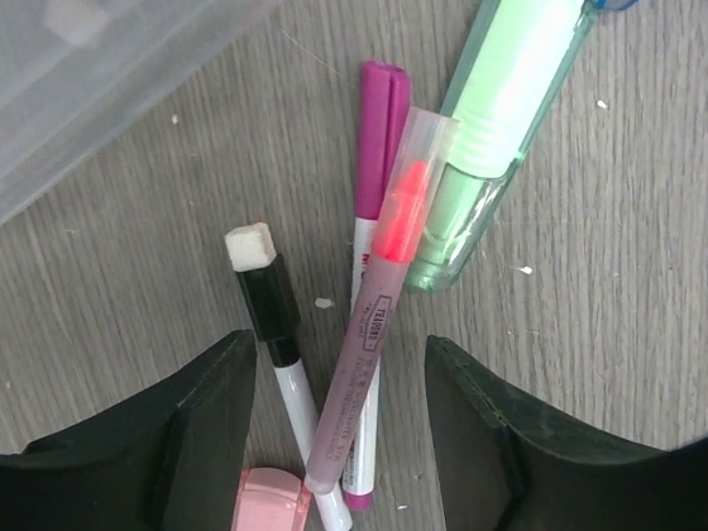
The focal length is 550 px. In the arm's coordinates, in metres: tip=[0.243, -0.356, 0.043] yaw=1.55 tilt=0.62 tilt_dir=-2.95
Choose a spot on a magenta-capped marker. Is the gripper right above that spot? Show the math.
Magenta-capped marker: at (386, 84)
Spot straight below the gripper: (338, 337)
Gap right in the image ~ 0.011 m
Gap up in the image ~ 0.068 m
Image right, in the arm's axes = (cos(yaw), sin(yaw)) = (cos(1.55), sin(1.55)) = (0.021, 1.000)
Image up, in the arm's axes = (-sin(yaw), cos(yaw)) = (-1.000, 0.021)
Move = gap right * image right + gap up * image up = 0.011 * (0.021, 1.000) + 0.068 * (-1.000, 0.021) = (-0.068, 0.012) m
New position = tip + move = (0.243, -0.356) + (-0.068, 0.012) = (0.175, -0.344) m
Distance to move = sqrt((-0.068)**2 + 0.012**2) = 0.069 m
Lined up (within 0.02 m)? 0.069 >= 0.02, so no
